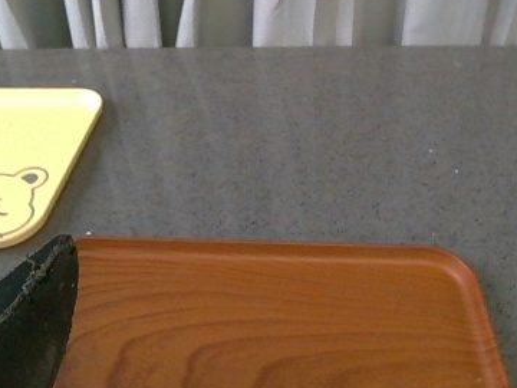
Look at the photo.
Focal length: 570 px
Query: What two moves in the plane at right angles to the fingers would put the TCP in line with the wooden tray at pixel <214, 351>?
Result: left: 1.6 inches / down: 8.9 inches
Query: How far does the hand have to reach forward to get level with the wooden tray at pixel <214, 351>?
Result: approx. 6.2 inches
